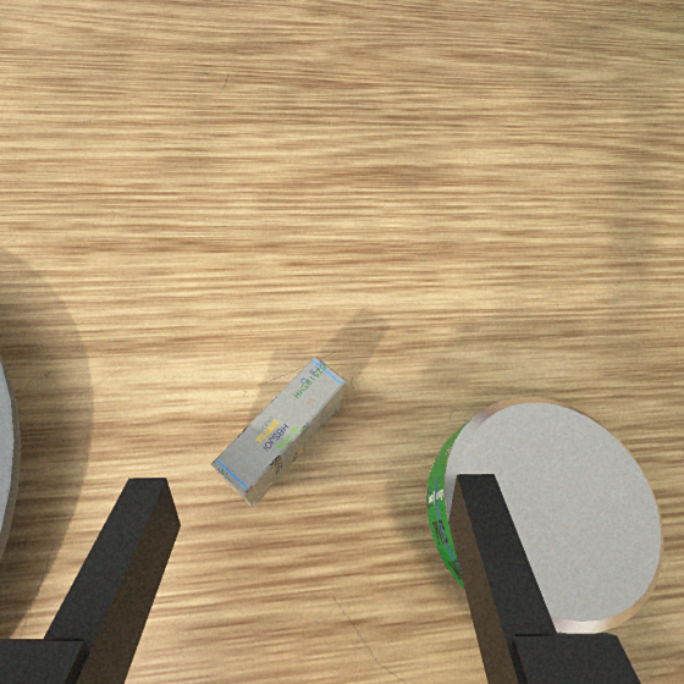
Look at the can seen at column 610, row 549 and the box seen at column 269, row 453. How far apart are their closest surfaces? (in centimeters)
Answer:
Roughly 4.9cm
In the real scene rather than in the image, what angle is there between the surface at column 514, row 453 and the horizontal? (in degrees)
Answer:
Roughly 0 degrees
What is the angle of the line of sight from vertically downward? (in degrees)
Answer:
Roughly 28 degrees
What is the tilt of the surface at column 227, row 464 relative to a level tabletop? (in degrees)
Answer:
Roughly 0 degrees
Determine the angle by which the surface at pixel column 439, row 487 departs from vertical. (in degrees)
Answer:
Roughly 1 degree
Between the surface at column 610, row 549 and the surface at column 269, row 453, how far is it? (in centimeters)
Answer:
Roughly 12.8cm
